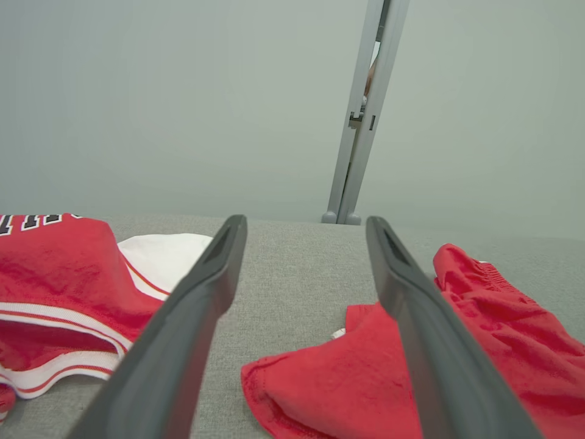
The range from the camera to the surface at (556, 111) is 70.3 cm.
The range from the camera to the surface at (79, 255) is 23.8 cm.
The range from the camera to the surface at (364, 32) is 59.1 cm.
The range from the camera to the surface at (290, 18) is 56.8 cm.
